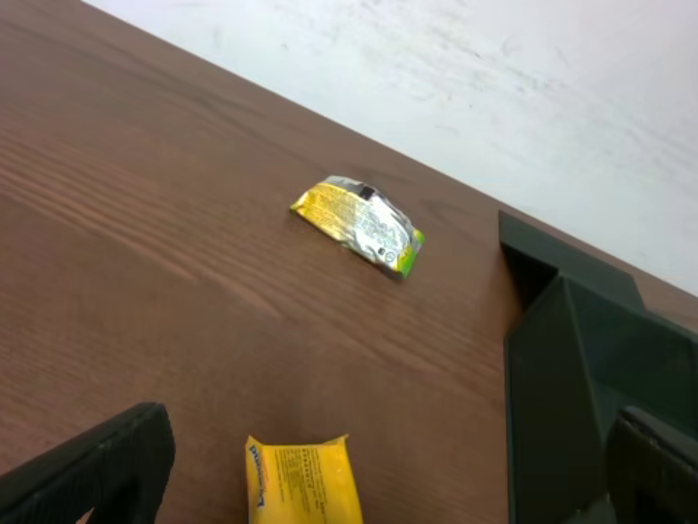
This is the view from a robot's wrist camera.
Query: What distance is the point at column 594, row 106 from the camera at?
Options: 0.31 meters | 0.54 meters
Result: 0.54 meters
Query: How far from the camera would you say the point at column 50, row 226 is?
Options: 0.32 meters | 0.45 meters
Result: 0.32 meters
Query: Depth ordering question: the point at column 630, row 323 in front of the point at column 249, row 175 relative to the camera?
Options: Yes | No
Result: Yes
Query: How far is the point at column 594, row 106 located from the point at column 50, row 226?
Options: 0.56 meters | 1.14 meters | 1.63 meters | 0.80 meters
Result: 0.56 meters
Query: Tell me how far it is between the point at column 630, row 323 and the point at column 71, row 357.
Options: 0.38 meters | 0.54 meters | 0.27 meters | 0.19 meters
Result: 0.38 meters
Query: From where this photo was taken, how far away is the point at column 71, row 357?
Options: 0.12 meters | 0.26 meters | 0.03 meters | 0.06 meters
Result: 0.26 meters
